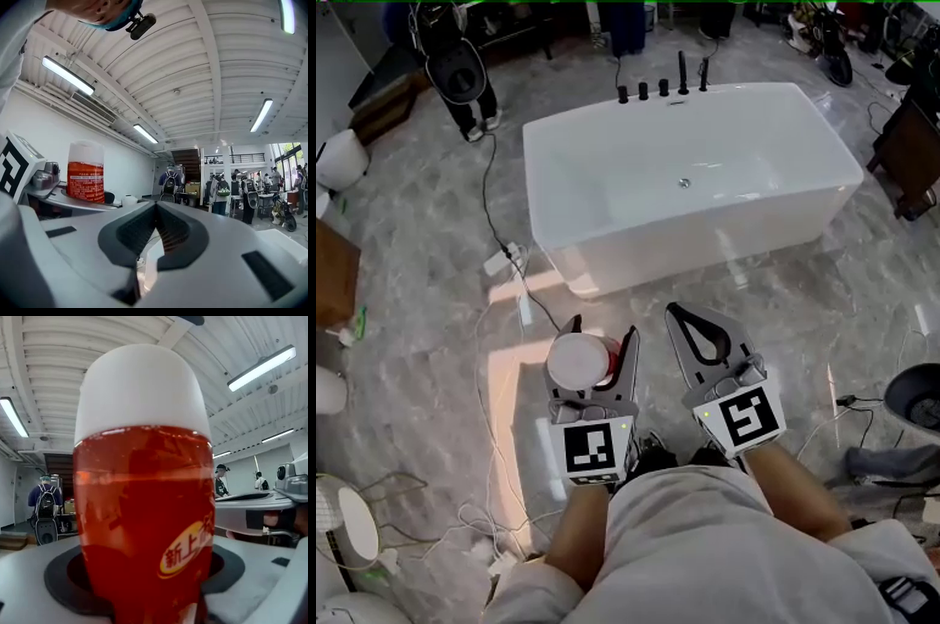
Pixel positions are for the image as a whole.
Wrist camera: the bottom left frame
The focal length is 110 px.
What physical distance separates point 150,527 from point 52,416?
9.566 ft

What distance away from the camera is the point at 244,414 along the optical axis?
2356 mm

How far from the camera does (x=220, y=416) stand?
2327mm

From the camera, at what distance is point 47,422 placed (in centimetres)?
181.0

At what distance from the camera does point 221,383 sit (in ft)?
5.18

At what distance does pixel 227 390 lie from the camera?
1708 millimetres

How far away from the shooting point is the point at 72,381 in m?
1.22

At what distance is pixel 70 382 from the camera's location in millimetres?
1218

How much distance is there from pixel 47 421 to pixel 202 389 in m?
3.21

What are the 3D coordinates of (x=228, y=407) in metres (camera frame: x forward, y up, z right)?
(2.118, 1.386, 1.667)

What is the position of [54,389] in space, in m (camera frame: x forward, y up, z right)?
(1.215, 1.320, -1.562)

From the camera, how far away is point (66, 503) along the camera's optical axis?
2.60m

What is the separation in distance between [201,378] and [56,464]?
4.56 m

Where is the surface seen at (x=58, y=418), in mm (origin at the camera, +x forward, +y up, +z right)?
(1834, 1116, -2008)

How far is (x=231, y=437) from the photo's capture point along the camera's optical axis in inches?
138.80
